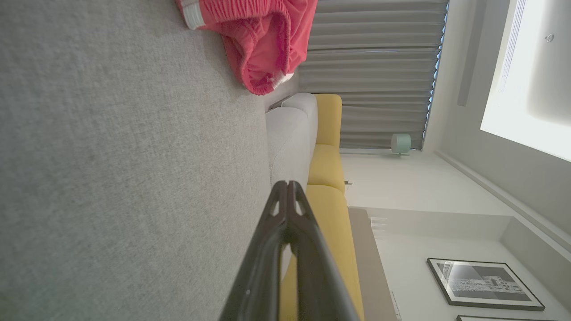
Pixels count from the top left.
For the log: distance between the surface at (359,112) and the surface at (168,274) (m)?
About 3.810 metres.
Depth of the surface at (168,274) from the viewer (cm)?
About 15.2 centimetres.
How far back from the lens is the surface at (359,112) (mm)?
About 3583 millimetres.
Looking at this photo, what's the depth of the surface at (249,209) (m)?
About 0.293 metres.
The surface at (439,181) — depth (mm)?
About 2528 millimetres.
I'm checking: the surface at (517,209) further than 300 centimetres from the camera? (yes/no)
No.
